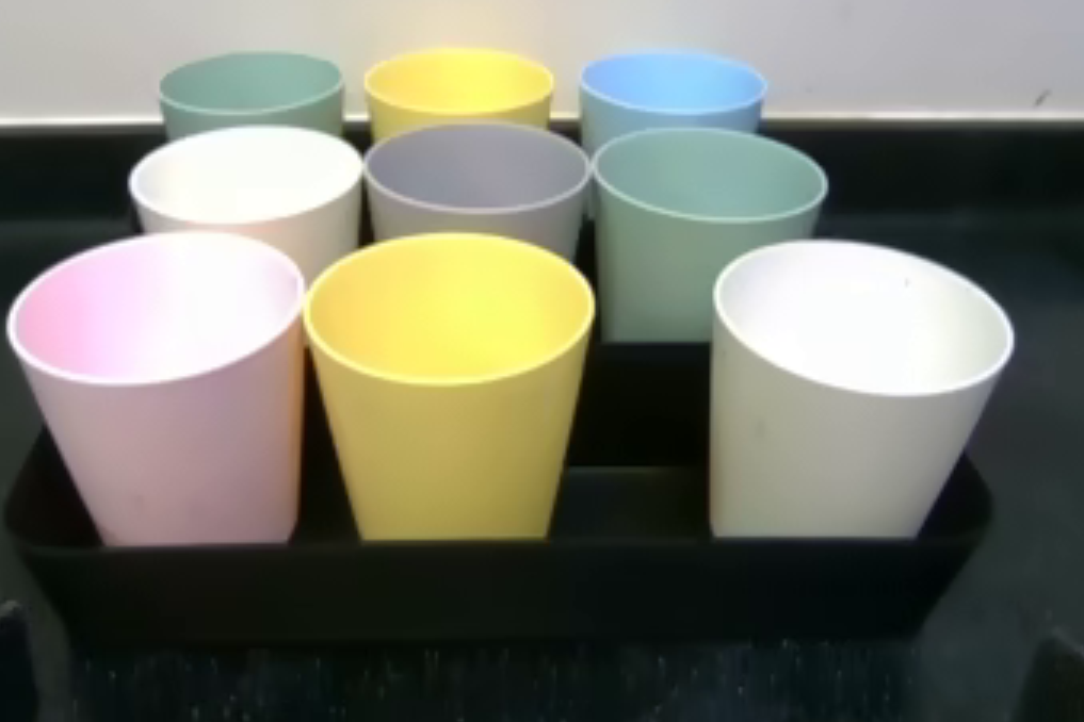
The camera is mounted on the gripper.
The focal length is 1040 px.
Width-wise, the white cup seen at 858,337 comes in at 64 millimeters.
